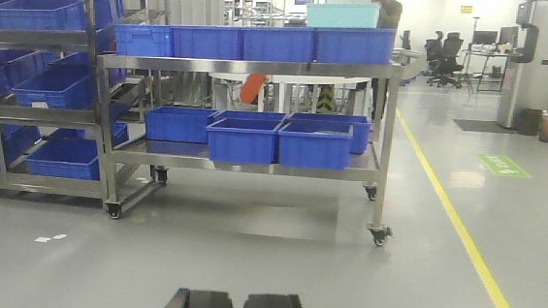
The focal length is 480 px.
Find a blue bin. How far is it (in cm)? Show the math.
Location: (167, 123)
Endpoints: (179, 141), (181, 108)
Span in pixels = √((181 - 179)² + (141 - 108)²) = 33 px
True span ≈ 18.7 cm
Depth = focal length · true span / span in pixels = 480 · 18.7 / 33 = 272.0 cm
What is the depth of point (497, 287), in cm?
201.3
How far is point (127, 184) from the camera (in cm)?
317.2
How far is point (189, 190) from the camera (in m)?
3.157
